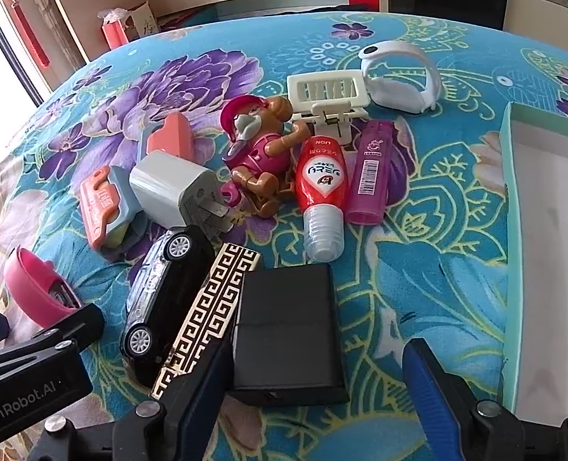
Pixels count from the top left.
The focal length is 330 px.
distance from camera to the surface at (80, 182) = 241 millimeters
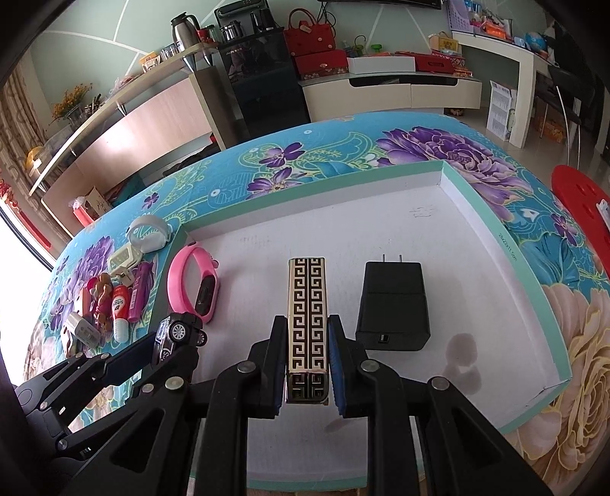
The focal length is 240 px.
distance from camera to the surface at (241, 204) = 220 millimeters
